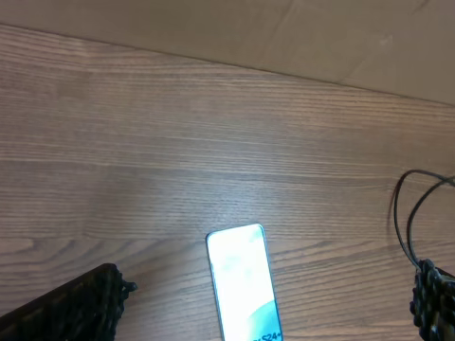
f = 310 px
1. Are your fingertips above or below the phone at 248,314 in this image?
above
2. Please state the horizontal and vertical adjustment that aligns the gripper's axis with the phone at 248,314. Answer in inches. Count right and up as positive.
-1.1, -10.3
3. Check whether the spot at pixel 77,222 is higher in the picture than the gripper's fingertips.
yes
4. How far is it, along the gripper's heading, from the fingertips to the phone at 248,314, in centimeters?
19.8
